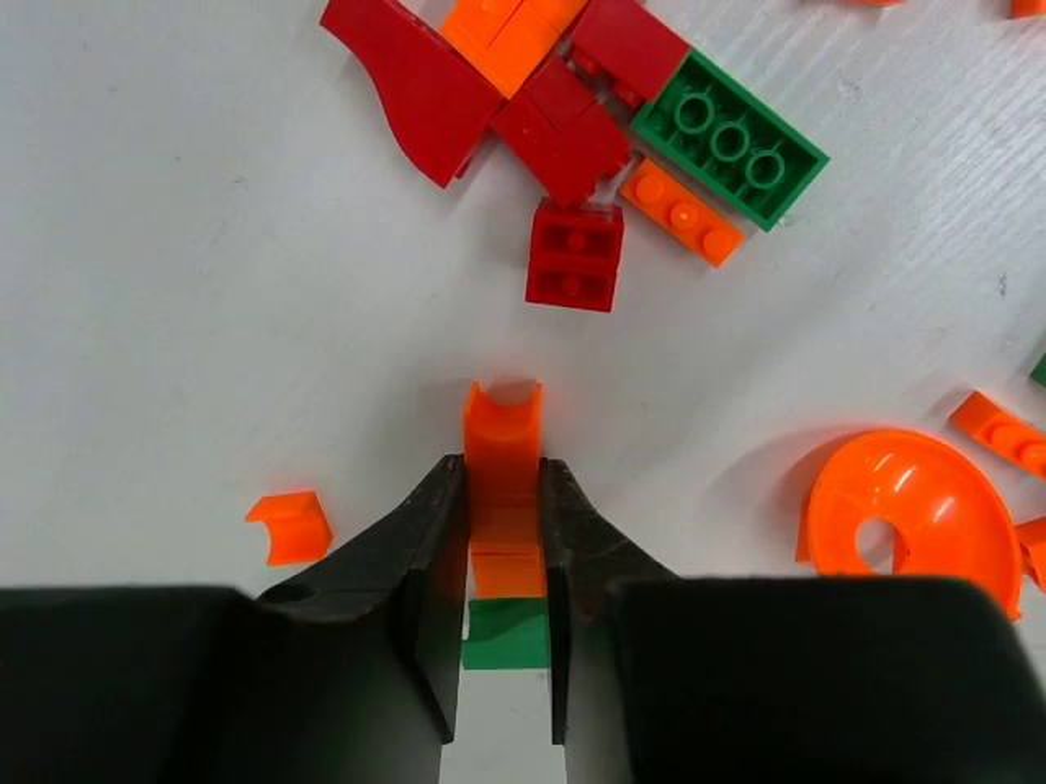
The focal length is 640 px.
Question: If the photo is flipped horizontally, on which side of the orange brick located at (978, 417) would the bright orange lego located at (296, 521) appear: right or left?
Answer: right

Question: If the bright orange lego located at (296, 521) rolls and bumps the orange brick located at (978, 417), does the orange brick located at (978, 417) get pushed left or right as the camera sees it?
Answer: right

